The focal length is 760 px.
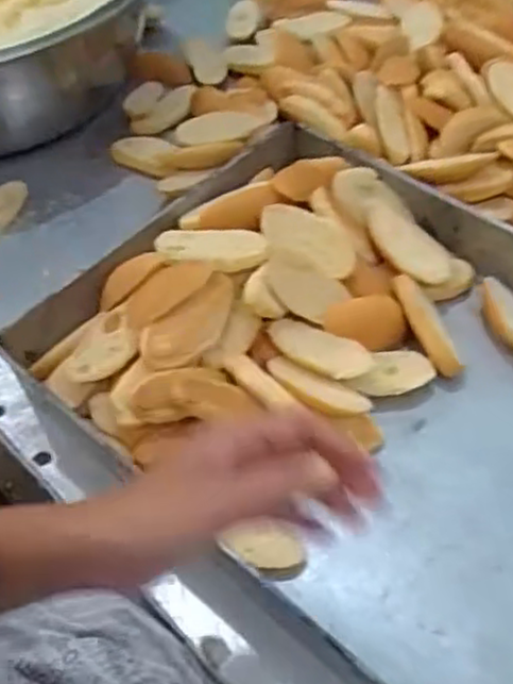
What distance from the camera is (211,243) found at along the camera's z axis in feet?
2.050

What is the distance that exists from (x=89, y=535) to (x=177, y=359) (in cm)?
22.4

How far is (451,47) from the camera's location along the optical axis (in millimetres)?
806

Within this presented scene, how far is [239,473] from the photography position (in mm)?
362

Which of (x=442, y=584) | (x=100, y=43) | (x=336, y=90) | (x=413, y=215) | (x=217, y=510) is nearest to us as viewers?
(x=217, y=510)

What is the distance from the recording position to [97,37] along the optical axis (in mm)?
872

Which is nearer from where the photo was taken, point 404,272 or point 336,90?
point 404,272

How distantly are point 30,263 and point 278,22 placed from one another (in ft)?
1.483

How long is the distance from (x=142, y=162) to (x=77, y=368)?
0.305m

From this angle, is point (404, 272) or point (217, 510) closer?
point (217, 510)

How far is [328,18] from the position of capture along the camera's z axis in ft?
3.053

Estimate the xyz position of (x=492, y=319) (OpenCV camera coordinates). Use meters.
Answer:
(0.194, -0.018, 0.636)

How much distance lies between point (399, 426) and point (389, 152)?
272mm

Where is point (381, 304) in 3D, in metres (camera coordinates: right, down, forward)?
(0.102, -0.030, 0.630)

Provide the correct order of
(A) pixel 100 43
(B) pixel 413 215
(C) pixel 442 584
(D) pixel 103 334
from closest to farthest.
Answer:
(C) pixel 442 584 < (D) pixel 103 334 < (B) pixel 413 215 < (A) pixel 100 43

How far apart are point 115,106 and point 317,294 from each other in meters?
0.382

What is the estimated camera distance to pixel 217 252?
0.611 metres

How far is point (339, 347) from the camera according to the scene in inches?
23.54

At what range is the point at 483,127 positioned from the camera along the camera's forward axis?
686mm

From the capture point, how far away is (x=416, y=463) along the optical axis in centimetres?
57.8

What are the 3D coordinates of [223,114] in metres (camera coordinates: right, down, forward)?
(-0.035, -0.236, 0.799)

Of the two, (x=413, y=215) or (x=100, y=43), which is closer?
(x=413, y=215)

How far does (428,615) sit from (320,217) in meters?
0.325
